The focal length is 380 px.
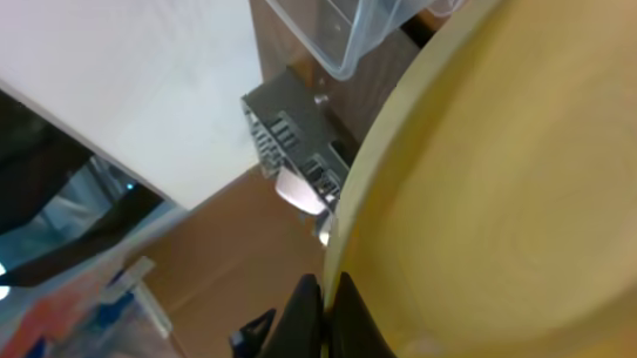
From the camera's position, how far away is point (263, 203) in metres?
1.307

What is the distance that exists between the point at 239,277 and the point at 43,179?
25.35 inches

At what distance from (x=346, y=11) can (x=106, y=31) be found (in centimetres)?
38.8

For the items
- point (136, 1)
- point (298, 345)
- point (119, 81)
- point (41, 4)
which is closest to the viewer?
point (298, 345)

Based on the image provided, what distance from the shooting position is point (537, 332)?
15.8cm

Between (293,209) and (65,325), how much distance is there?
2.586 ft

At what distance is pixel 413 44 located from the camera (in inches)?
12.95

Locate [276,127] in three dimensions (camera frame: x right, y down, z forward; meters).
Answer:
(-0.070, -0.086, 0.630)

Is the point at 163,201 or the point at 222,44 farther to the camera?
the point at 163,201

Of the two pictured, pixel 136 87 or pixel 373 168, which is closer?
pixel 373 168

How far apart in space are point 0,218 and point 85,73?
483 millimetres

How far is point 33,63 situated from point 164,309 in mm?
921

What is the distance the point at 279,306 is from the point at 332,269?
120.7 centimetres

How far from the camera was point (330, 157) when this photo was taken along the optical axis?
612 mm

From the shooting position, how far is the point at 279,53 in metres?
0.648

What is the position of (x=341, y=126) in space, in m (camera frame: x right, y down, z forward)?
(0.037, -0.084, 0.601)

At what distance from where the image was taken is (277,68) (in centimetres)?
70.8

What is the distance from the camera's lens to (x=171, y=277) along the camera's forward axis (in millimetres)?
1231

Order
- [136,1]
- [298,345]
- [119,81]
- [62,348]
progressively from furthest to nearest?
1. [62,348]
2. [119,81]
3. [136,1]
4. [298,345]

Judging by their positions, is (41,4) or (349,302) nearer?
(349,302)

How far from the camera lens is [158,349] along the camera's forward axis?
1.171 meters

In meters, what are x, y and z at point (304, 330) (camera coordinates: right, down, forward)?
(-0.002, 0.026, 0.067)

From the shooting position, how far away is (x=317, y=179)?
0.611 m
